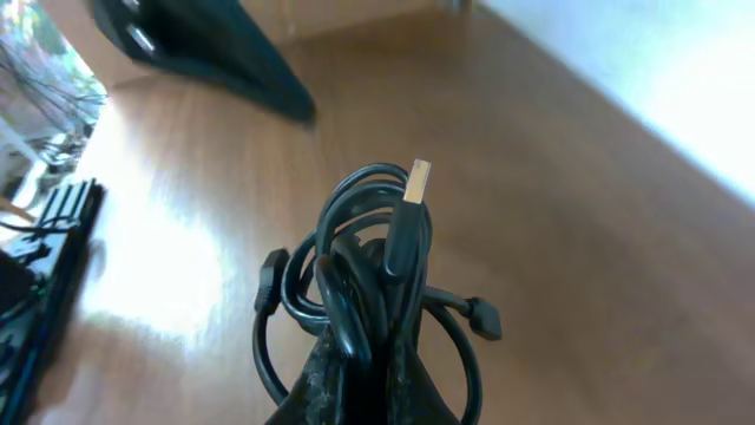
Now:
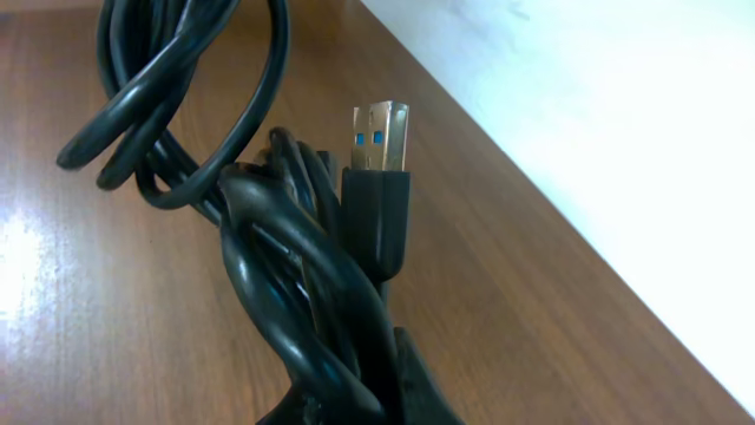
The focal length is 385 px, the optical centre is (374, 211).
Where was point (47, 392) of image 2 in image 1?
[216, 382]
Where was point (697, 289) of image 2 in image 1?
out of view
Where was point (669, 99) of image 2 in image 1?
out of view
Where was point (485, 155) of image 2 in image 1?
[651, 150]
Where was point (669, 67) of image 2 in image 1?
out of view
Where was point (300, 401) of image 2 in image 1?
on the gripper
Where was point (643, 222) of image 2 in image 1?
out of view
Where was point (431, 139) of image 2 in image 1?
[578, 137]
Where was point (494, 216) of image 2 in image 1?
[672, 222]
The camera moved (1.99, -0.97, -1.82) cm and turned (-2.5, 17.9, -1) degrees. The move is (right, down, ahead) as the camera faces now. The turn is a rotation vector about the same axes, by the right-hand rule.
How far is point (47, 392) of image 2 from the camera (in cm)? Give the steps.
Same point in image 1: (216, 382)
Lens distortion: small
With the camera's turn undone = (216, 382) rotated by (2.5, -17.9, 1) degrees = (50, 391)
Parallax in x = 50 - 47 = 3 px, too small to triangulate
Depth by eye ≈ 30.9 cm
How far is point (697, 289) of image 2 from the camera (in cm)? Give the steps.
Same point in image 1: out of view, so can't triangulate
Depth by eye ≈ 37.5 cm
